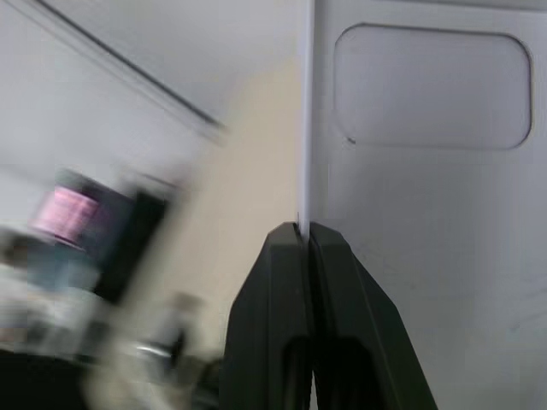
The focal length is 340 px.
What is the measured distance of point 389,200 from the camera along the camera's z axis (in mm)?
112

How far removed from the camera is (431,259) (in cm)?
10.9

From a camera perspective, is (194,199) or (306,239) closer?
(306,239)

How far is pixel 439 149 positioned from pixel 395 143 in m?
0.02

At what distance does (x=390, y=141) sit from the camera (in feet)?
0.38

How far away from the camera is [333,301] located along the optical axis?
63 millimetres

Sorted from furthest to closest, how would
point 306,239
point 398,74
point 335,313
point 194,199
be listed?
point 194,199, point 398,74, point 306,239, point 335,313

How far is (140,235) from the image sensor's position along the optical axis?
2.825 ft

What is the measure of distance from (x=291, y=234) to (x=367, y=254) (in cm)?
4.1

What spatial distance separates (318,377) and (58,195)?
0.92 meters

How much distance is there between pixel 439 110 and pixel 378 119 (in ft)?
0.08

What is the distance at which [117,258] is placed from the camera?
824 mm

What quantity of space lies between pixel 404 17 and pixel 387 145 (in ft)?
0.17

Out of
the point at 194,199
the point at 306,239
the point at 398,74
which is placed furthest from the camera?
the point at 194,199

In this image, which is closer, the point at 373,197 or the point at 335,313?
the point at 335,313

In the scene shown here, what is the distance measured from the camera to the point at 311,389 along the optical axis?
6.5 cm

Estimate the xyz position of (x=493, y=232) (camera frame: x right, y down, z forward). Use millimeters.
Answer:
(76, 9, 113)

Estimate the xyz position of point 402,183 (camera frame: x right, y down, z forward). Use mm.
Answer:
(45, -7, 113)

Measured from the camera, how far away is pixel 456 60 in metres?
0.13

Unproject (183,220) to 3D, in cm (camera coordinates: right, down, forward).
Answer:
(-20.8, 3.9, 81.7)

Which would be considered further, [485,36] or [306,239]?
[485,36]

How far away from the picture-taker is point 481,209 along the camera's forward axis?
4.51 inches

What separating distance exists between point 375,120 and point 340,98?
1.4cm
